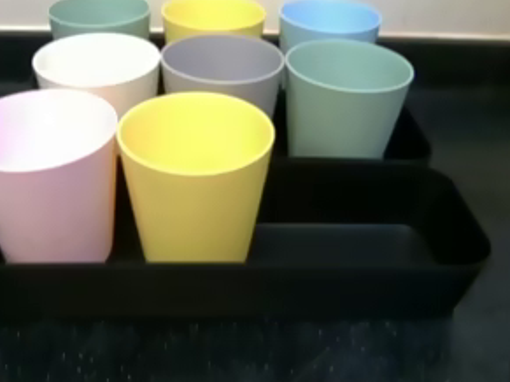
Input: i need the depth for the pink cup at 35,137
(in millimetres)
Output: 291 millimetres
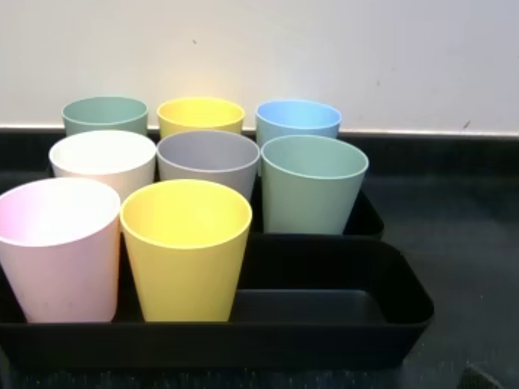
Input: i need the depth for the black tray at 332,308
(in millimetres)
Output: 334 millimetres
